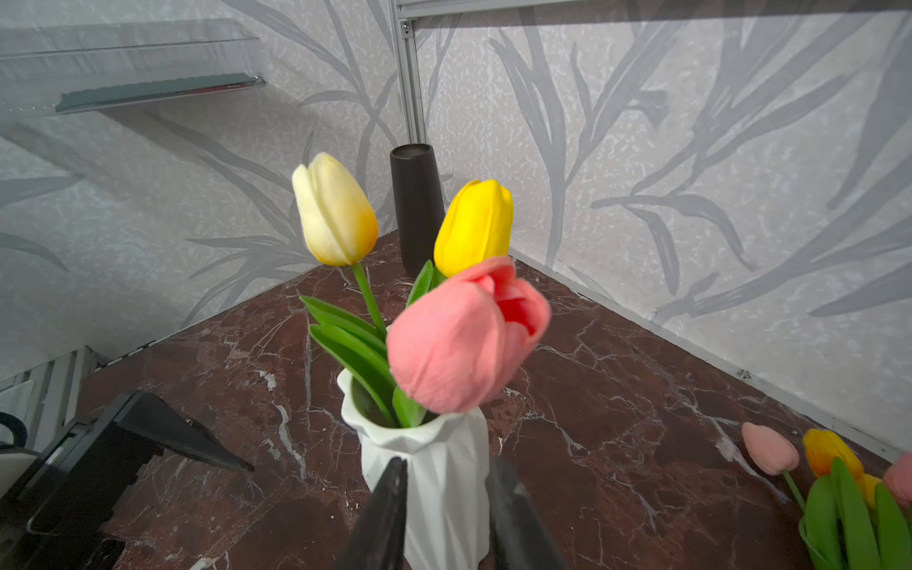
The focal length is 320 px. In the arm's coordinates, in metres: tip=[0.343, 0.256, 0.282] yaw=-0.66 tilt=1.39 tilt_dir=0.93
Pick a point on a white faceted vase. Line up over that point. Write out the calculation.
White faceted vase: at (444, 452)
Going straight down, the gripper lands: below the picture
Offset right in the picture ≈ -0.004 m
Offset up in the picture ≈ 0.036 m
Picture right, in the arm's axes = (cos(yaw), sin(yaw)) = (cos(-0.66), sin(-0.66)) = (0.790, -0.613)
Picture up, in the arm's axes = (-sin(yaw), cos(yaw)) = (0.613, 0.790)
Move = offset right · picture right + offset up · picture up = -0.004 · (0.790, -0.613) + 0.036 · (0.613, 0.790) = (0.019, 0.031) m
New position = tip + move = (0.343, 0.256) + (0.019, 0.031) = (0.362, 0.287) m
Length of the move = √(0.019² + 0.031²) = 0.036 m
Lined up before the move (within 0.02 m)? 0.036 ≥ 0.02, so no
